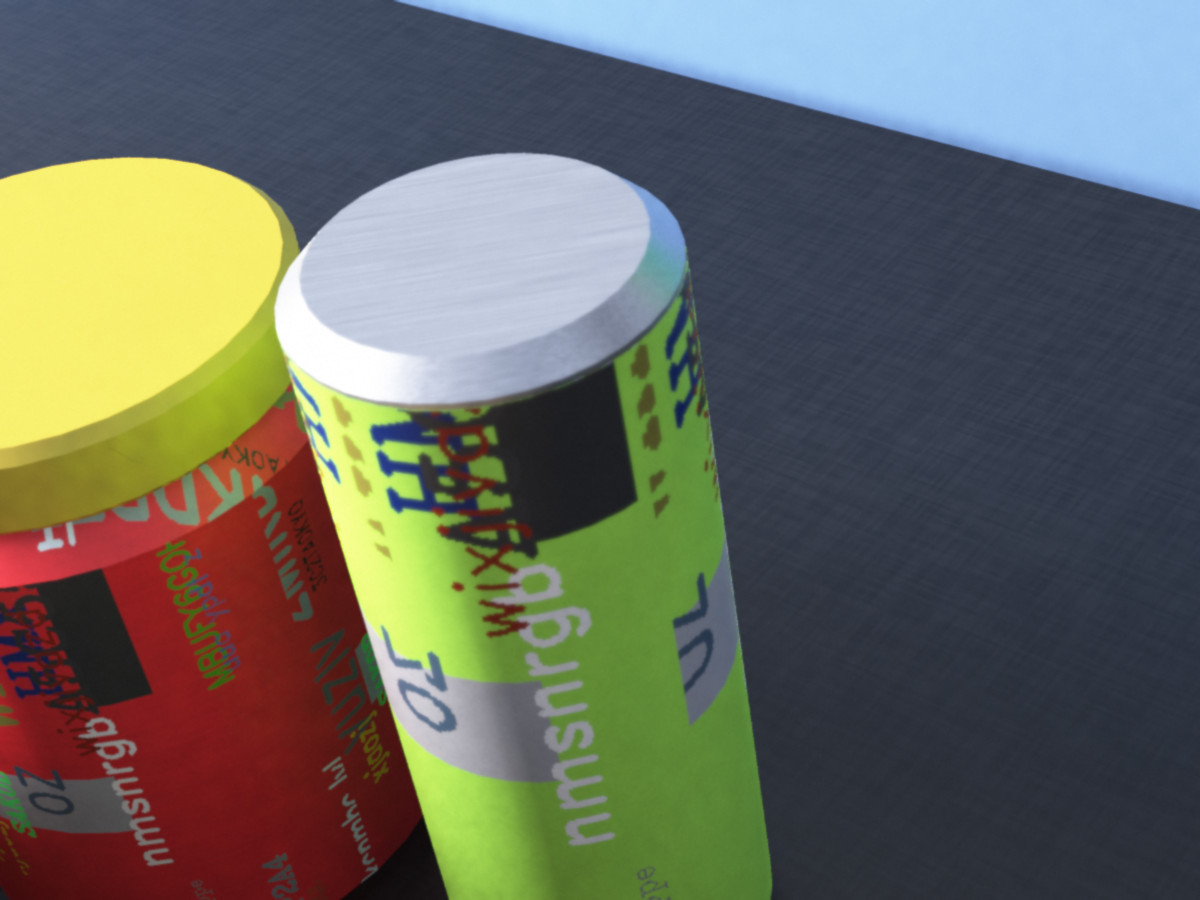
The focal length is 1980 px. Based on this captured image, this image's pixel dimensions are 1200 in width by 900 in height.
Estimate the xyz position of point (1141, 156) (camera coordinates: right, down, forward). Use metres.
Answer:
(0.133, -0.072, 0.485)

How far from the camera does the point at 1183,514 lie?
0.387 meters

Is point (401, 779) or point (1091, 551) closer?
point (401, 779)

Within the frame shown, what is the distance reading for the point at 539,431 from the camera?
236 mm

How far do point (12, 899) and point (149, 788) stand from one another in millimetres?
57

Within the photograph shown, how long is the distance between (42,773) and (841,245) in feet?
0.803

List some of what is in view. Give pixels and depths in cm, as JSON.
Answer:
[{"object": "can", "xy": [535, 526], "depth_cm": 24.5}]

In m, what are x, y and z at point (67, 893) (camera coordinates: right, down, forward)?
(-0.087, 0.073, 0.325)

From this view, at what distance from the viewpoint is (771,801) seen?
0.347 metres

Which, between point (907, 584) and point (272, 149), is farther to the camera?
point (272, 149)

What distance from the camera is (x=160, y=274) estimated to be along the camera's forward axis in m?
0.297

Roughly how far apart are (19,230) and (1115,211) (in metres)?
0.267

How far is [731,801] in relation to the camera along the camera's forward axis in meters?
0.296

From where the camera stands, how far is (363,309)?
0.796 feet

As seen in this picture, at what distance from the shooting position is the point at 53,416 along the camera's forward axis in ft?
0.895

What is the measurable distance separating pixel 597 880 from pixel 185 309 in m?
0.103

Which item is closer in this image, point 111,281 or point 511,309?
point 511,309

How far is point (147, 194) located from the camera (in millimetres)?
316
